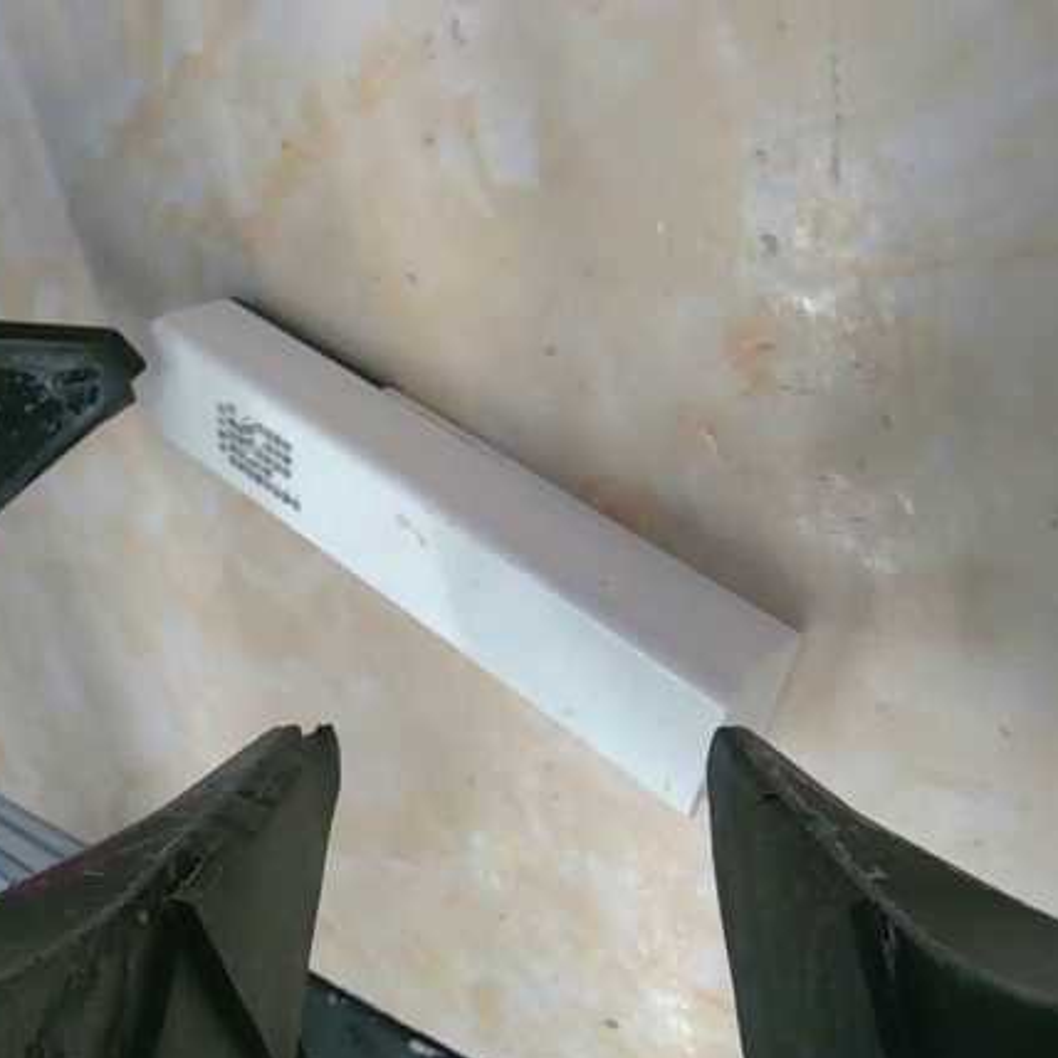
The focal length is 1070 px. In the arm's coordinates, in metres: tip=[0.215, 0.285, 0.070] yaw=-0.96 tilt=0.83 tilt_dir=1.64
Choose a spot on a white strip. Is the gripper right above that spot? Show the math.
White strip: at (643, 656)
Spot straight below the gripper: (647, 665)
Offset right in the picture ≈ -0.002 m
Offset up in the picture ≈ 0.001 m
Picture right, in the arm's axes = (cos(yaw), sin(yaw)) = (cos(-0.96), sin(-0.96)) = (0.574, -0.819)
Picture up, in the arm's axes = (-sin(yaw), cos(yaw)) = (0.819, 0.574)
Move = offset right × picture right + offset up × picture up = -0.002 × (0.574, -0.819) + 0.001 × (0.819, 0.574) = (0.000, 0.002) m
New position = tip + move = (0.215, 0.285) + (0.000, 0.002) = (0.215, 0.287) m
Length of the move = √(0.000² + 0.002²) = 0.002 m
Lined up (within 0.02 m)? 0.002 < 0.02, so yes
